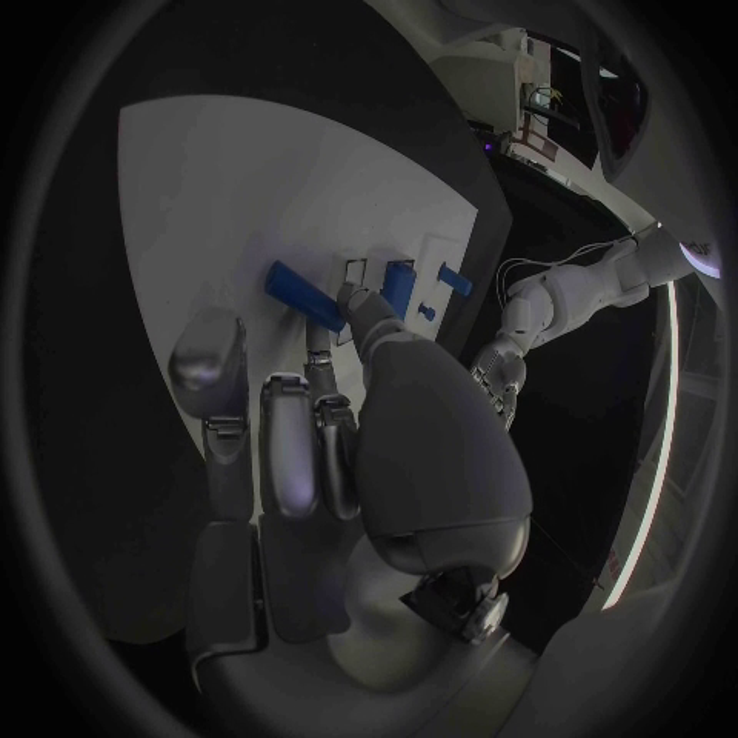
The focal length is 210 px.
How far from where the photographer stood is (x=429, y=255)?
21.7 centimetres

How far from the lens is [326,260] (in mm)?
135

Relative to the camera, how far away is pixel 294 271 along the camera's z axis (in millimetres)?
122

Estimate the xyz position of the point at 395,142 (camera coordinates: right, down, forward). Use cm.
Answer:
(2.4, -13.9, 12.1)

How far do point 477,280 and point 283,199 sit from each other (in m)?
0.491

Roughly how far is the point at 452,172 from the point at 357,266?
0.167 meters

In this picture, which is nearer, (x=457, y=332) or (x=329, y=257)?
(x=329, y=257)

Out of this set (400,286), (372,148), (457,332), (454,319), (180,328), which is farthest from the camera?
(457,332)

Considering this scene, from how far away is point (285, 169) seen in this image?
8.6 cm

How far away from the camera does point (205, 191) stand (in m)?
0.064

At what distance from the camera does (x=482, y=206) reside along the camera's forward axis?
281 millimetres

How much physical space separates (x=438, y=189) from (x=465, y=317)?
14.95 inches

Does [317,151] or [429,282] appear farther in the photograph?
[429,282]

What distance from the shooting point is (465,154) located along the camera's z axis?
18.3 centimetres

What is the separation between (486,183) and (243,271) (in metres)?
0.378

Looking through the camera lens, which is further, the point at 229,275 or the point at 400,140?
the point at 400,140

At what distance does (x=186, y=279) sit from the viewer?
0.249 feet

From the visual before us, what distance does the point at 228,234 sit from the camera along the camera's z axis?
0.083 m

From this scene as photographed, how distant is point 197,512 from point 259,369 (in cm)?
14.4

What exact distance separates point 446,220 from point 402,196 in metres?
0.100

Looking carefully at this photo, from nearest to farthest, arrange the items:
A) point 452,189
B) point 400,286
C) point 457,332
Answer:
point 400,286 → point 452,189 → point 457,332

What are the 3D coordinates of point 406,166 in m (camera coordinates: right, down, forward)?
(0.036, -0.135, 0.140)

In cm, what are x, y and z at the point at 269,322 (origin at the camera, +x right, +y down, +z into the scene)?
(-6.1, -2.4, 12.5)
